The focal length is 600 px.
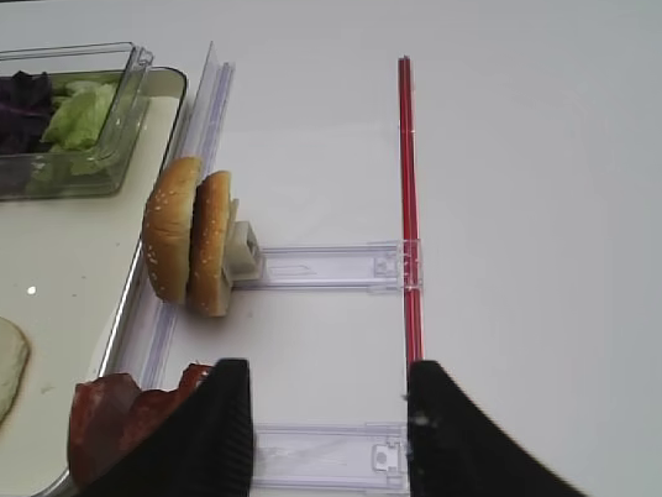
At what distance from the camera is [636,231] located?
0.404 m

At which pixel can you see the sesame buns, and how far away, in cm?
(190, 242), 34.7 cm

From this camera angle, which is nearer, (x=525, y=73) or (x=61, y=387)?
(x=61, y=387)

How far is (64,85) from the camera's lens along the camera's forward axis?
0.506m

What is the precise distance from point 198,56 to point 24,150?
18.9 cm

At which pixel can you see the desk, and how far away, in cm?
[574,208], 42.1 cm

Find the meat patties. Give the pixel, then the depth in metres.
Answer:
(119, 412), 0.308 metres

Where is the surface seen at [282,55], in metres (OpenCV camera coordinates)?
(-0.045, -0.180, 0.560)

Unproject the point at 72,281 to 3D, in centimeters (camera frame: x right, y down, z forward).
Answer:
(-17.9, 2.3, 42.0)

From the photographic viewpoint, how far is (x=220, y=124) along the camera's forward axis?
509 mm

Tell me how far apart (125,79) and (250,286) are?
19.8 centimetres

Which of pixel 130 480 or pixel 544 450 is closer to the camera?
pixel 130 480

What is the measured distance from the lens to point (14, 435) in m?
0.358

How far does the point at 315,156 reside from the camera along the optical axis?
1.555ft

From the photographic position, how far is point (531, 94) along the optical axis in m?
0.497

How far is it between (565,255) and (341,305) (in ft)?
0.496

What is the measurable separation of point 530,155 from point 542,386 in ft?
0.611

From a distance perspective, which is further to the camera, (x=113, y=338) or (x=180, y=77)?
(x=180, y=77)

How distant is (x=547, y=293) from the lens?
1.252ft

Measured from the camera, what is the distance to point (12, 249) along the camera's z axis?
1.446 ft
